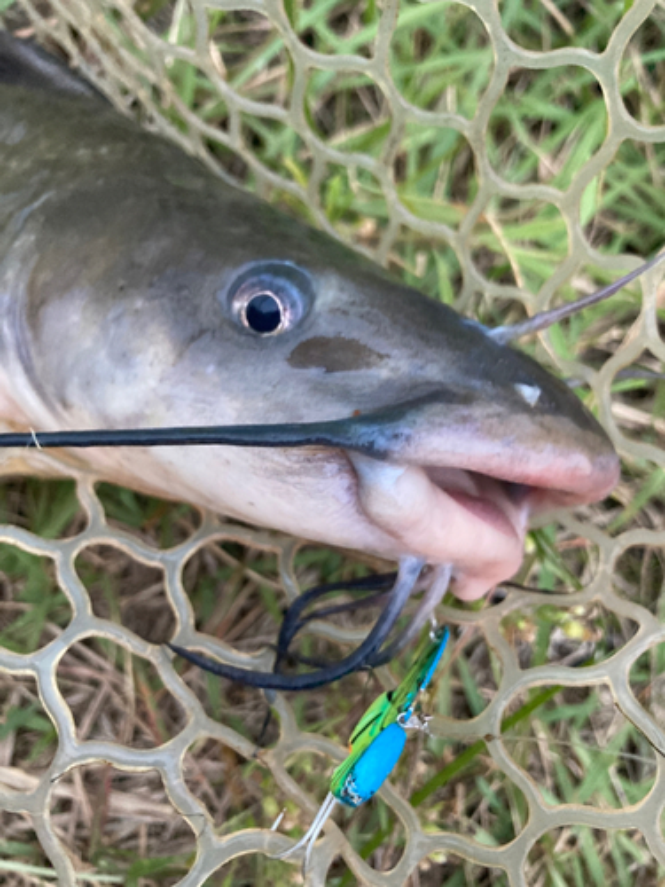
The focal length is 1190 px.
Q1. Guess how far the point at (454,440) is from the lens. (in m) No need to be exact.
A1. 0.23 m

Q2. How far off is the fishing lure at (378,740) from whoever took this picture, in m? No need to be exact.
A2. 0.26 m

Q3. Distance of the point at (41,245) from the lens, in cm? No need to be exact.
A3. 27 cm

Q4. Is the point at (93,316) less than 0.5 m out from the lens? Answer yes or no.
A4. Yes

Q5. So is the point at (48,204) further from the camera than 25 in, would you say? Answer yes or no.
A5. No

